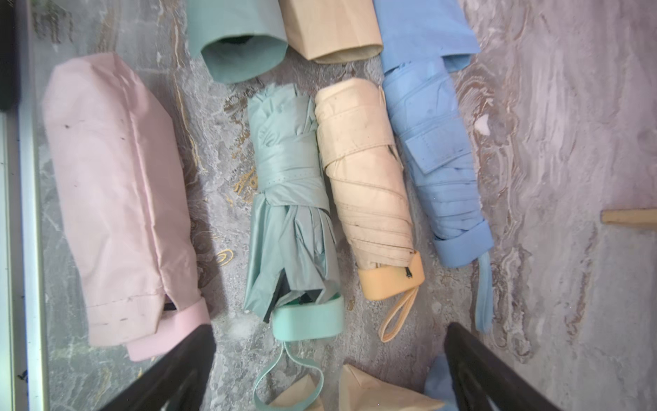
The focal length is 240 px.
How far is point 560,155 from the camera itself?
0.260 metres

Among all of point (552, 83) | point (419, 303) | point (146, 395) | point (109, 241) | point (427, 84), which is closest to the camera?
point (146, 395)

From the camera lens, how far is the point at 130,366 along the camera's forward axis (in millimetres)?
177

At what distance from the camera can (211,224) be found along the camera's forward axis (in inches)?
7.59

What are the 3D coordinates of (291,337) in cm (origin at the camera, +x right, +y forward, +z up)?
(-2.6, 16.7, -8.6)

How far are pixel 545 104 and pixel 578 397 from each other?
0.285 metres

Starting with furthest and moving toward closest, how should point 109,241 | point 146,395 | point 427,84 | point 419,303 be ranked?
1. point 419,303
2. point 427,84
3. point 109,241
4. point 146,395

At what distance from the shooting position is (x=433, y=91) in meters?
0.187

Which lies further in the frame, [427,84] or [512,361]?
[512,361]

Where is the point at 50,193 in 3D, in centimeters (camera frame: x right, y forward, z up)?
(-21.0, 17.5, 0.8)

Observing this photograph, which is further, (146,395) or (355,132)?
(355,132)

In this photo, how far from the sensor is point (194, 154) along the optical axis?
19.4cm

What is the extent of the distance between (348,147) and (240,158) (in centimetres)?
9.4

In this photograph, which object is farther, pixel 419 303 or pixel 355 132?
pixel 419 303

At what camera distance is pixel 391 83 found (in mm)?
193

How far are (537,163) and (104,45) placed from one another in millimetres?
417

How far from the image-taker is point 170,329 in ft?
0.504

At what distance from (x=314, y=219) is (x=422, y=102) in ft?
0.398

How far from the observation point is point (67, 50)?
18.3cm

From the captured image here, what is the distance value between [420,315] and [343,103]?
0.186 meters

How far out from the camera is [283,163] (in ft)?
0.545

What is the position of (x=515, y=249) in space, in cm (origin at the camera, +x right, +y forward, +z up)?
(18.9, 24.2, -4.1)

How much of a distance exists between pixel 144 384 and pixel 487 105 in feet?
1.046
